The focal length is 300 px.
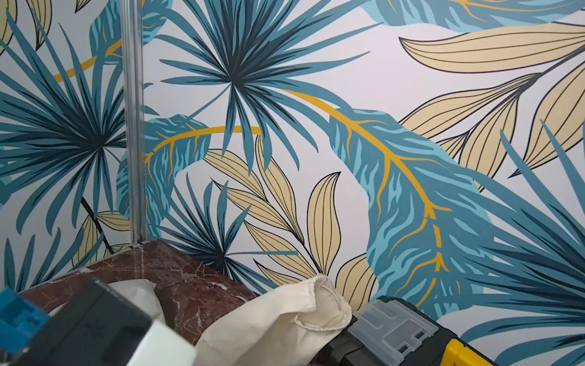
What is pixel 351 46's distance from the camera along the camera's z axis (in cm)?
56.5

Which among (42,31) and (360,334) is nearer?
(360,334)

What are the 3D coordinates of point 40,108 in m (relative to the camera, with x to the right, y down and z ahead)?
(-0.531, -0.142, 0.677)

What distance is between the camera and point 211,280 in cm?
78.6

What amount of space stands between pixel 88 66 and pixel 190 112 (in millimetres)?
237

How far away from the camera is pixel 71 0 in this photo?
684 millimetres

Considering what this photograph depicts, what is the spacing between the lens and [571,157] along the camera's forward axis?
434mm

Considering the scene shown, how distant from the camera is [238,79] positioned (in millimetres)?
693

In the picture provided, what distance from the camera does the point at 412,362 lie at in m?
0.388

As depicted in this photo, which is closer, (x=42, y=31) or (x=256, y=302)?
(x=256, y=302)

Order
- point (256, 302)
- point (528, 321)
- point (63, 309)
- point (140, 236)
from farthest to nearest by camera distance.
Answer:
point (140, 236)
point (528, 321)
point (256, 302)
point (63, 309)

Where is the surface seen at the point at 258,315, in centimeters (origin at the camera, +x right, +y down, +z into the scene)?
(-4.6, 16.7, 40.0)

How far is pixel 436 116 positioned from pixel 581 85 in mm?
188

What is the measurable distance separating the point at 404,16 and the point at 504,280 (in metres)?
0.448

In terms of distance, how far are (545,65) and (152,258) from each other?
0.918 meters

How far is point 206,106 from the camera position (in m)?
0.747

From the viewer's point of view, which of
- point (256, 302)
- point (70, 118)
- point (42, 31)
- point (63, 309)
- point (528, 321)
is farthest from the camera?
point (70, 118)

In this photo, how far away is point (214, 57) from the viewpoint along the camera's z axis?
2.340 feet

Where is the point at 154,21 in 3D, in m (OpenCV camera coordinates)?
(-0.330, -0.359, 0.780)

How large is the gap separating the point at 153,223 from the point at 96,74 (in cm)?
38.9

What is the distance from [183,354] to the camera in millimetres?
106

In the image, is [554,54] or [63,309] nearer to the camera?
[63,309]

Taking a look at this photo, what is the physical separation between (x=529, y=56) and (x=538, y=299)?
359 millimetres
